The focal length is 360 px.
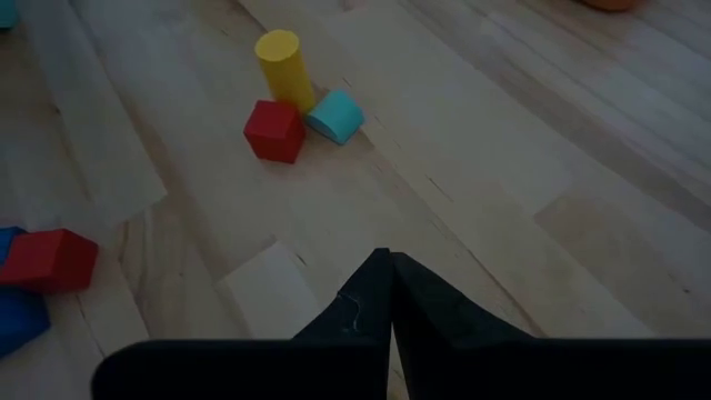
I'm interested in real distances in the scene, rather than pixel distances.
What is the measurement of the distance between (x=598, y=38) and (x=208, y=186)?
33.5 centimetres

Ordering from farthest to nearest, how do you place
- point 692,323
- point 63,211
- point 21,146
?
point 21,146 > point 63,211 > point 692,323

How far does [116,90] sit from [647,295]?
0.42 metres

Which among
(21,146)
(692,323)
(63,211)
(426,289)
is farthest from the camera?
(21,146)

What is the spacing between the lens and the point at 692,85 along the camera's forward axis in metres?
0.27

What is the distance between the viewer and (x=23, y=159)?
28.2cm

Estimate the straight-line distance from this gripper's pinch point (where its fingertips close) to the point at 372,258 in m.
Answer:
0.01

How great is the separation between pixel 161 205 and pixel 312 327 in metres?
0.24

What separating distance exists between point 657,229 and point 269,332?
0.25 meters

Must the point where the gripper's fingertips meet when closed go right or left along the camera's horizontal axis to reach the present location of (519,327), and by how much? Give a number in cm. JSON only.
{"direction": "right", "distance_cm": 8.0}

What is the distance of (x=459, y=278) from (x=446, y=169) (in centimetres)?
7.7

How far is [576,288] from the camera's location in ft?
0.69

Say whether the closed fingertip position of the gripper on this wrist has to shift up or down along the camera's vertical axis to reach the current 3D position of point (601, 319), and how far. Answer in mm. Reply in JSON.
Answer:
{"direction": "down", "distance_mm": 47}

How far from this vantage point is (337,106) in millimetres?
261

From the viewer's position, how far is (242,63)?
31.4 centimetres

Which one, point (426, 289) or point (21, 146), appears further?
point (21, 146)

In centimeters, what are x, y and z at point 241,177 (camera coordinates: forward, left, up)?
(26.1, 8.5, 1.9)

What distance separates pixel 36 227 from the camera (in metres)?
0.25

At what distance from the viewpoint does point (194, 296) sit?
8.83 inches

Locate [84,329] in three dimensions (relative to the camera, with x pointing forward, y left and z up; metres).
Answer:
(0.219, 0.169, -0.077)

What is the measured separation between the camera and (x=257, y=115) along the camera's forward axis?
0.24 metres

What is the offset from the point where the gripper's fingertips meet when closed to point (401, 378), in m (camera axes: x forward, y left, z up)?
(0.087, -0.012, -0.077)

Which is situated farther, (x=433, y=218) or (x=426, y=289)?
(x=433, y=218)

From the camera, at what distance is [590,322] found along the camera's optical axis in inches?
7.94

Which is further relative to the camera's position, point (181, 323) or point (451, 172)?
point (451, 172)

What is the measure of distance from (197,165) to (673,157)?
33.7 cm

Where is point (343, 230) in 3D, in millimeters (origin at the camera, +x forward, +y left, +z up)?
(237, 10, -18)
